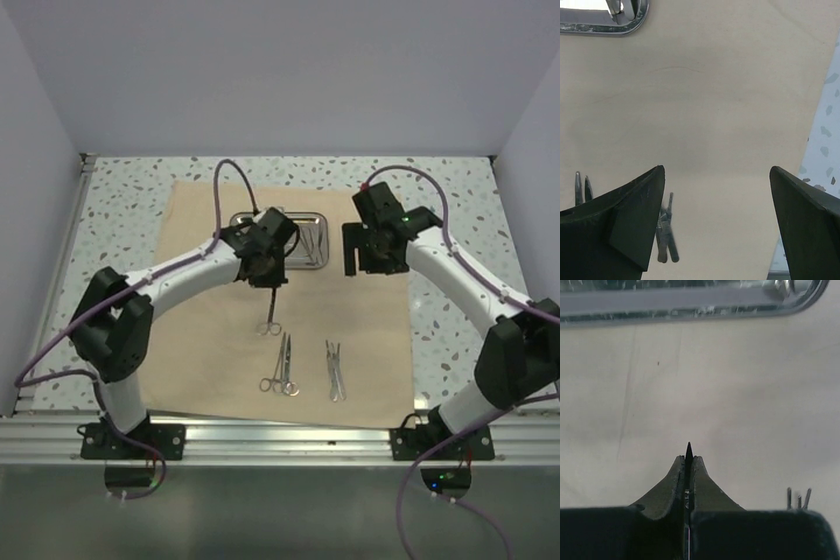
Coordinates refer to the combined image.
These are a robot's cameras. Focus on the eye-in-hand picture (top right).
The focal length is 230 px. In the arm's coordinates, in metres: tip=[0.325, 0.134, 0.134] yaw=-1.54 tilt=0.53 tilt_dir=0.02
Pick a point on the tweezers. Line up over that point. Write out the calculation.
Tweezers: pixel (665, 233)
Where the gripper would land: (717, 122)
Offset right in the image ≈ -0.075 m
Offset up in the image ≈ -0.165 m
Image right, in the arm's axes = (cos(yaw), sin(yaw)) = (cos(-1.54), sin(-1.54)) = (0.031, -1.000)
Image up, in the arm's axes = (-sin(yaw), cos(yaw)) = (1.000, 0.031)
Move = offset right * image right + offset up * image up = -0.075 * (0.031, -1.000) + (-0.165) * (1.000, 0.031) = (-0.167, 0.070) m
New position = tip + move = (0.325, 0.134) + (-0.167, 0.070) = (0.158, 0.204) m
Length of the move = sqrt((-0.167)^2 + 0.070^2) = 0.181 m
Lined up already (within 0.02 m)? 0.181 >= 0.02, so no
